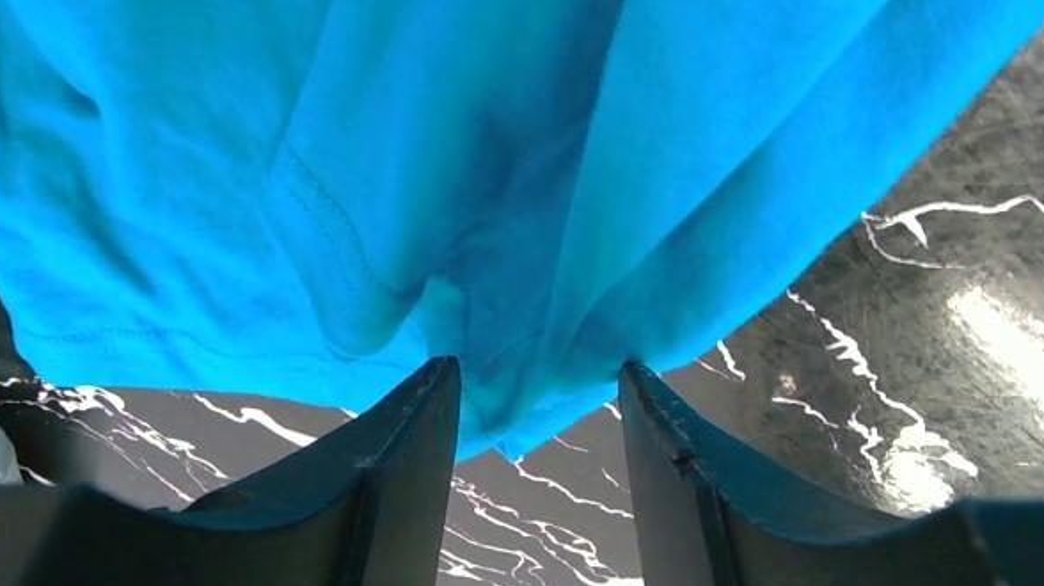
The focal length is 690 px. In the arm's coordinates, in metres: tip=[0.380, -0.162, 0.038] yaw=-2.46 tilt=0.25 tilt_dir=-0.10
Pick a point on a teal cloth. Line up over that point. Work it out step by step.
Teal cloth: pixel (334, 121)
Going straight down, the gripper lands at: (539, 377)
Offset right in the picture ≈ -0.042 m
Offset up in the picture ≈ 0.051 m
Picture right, in the arm's axes = (cos(yaw), sin(yaw)) = (cos(-2.46), sin(-2.46)) = (-0.777, -0.630)
Picture up, in the arm's axes = (-sin(yaw), cos(yaw)) = (0.630, -0.777)
Move = offset right × picture right + offset up × picture up = -0.042 × (-0.777, -0.630) + 0.051 × (0.630, -0.777) = (0.065, -0.013) m
Target = tip + move = (0.380, -0.162) + (0.065, -0.013) = (0.445, -0.175) m
Length of the move = √(0.065² + (-0.013)²) = 0.066 m
Lined up to begin with (within 0.02 m)? 0.066 ≥ 0.02, so no
